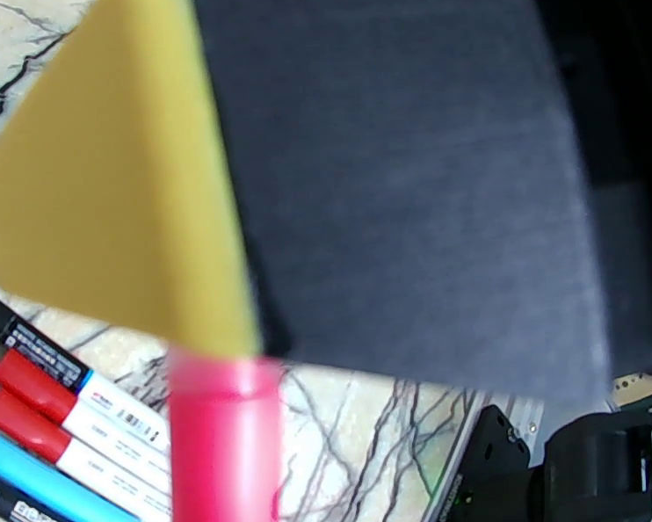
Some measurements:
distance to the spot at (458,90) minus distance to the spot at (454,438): -36.5 centimetres.
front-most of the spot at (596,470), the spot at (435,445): The spot at (596,470).
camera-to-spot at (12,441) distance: 21.1 centimetres.
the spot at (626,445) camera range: 28.1 centimetres.
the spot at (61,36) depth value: 33.5 centimetres.
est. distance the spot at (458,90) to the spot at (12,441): 23.5 centimetres.
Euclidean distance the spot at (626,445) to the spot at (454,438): 15.1 centimetres.
